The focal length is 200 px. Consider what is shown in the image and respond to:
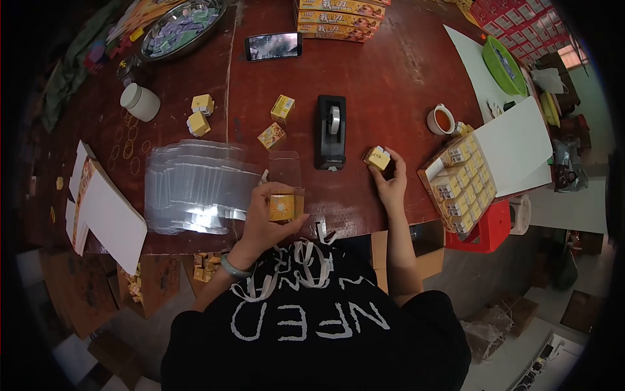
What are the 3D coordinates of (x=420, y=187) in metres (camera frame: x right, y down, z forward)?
(0.268, -0.028, 0.465)

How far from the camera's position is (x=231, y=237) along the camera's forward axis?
0.416 meters

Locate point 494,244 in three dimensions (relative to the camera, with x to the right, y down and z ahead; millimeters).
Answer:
(942, 242, 715)

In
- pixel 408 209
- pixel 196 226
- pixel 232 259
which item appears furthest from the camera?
pixel 408 209

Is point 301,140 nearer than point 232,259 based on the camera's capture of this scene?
No

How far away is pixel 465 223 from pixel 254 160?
535 mm

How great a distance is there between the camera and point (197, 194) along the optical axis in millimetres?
378

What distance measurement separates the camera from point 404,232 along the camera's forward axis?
0.401m

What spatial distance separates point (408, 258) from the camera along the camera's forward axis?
38.7 cm

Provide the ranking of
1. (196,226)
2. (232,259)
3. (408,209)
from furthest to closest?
1. (408,209)
2. (196,226)
3. (232,259)

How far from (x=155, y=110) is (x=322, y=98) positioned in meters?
0.450

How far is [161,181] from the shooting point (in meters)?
0.361

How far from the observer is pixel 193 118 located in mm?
354

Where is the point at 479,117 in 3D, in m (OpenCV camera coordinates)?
(0.591, -0.293, 0.496)

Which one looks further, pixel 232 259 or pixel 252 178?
pixel 252 178

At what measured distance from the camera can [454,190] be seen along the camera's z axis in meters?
0.393

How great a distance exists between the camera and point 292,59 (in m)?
0.421

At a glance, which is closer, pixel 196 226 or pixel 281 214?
pixel 281 214

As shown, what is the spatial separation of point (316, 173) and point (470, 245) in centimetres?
98.8

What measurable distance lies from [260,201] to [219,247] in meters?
0.212

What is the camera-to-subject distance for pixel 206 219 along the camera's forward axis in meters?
0.386

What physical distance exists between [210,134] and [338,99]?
0.971ft

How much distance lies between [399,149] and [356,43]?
34.5 centimetres
